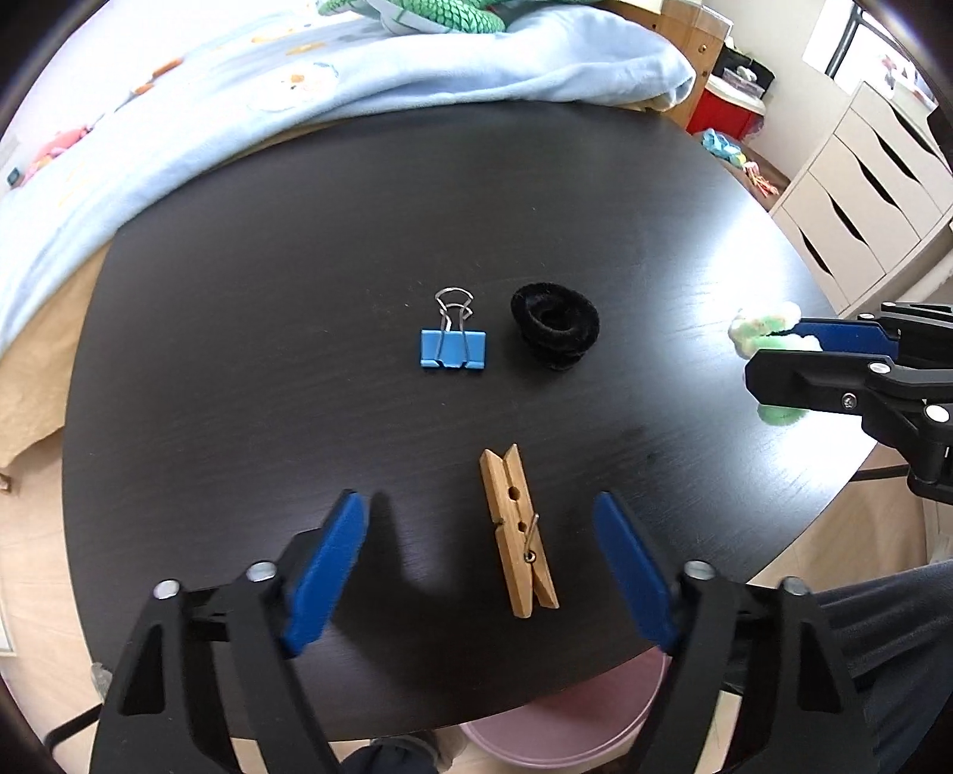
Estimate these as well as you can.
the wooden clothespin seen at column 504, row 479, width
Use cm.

1.4 cm.

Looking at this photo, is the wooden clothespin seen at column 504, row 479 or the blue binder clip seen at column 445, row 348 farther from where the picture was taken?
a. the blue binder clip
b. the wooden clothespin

a

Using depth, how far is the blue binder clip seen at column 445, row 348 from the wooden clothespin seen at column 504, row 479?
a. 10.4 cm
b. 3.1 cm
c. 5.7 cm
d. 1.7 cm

c

